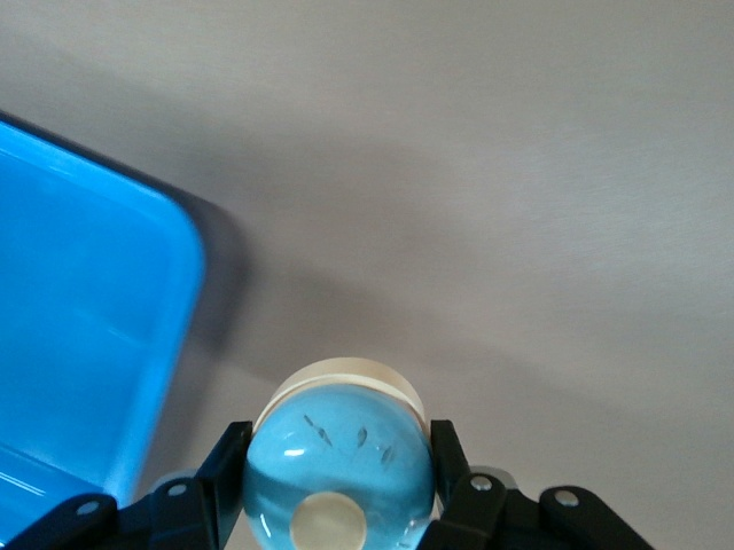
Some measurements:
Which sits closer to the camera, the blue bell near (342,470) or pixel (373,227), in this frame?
The blue bell near (342,470)
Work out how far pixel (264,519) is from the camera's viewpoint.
About 12.0 centimeters
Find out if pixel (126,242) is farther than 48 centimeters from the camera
No
